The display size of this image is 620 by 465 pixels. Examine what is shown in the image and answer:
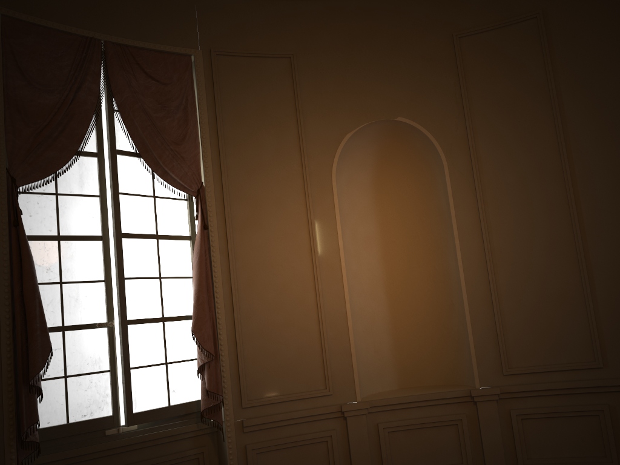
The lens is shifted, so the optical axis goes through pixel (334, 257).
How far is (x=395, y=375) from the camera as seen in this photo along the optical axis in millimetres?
4654

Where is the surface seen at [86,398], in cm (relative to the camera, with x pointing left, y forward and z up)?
(168, 363, -96)

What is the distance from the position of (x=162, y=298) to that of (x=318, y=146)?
5.67 ft

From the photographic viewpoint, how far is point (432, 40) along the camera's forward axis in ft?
14.8

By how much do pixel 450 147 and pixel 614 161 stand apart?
3.99 feet

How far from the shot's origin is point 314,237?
14.1 feet

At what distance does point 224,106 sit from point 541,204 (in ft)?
8.55

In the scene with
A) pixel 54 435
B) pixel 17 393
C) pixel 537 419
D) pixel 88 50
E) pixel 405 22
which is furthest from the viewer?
pixel 405 22

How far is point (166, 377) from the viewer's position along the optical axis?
3.90 m

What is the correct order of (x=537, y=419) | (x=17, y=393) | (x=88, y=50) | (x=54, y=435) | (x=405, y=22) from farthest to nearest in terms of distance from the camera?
(x=405, y=22) → (x=537, y=419) → (x=88, y=50) → (x=54, y=435) → (x=17, y=393)

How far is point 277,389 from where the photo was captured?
4.06 m

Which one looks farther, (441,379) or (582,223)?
(441,379)

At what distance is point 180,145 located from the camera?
4058mm

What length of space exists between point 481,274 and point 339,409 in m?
1.53

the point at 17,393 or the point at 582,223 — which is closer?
the point at 17,393

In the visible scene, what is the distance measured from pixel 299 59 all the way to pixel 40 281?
263cm

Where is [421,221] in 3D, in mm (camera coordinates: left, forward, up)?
(-762, 4741, 313)

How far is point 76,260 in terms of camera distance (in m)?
3.74

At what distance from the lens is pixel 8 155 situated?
132 inches

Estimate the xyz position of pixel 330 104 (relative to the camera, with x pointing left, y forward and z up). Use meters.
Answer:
(0.03, 4.49, 1.28)

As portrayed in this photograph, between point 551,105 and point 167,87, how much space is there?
2.97 m

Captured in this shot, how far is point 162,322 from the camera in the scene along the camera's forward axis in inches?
156

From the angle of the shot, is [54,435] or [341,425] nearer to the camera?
[54,435]
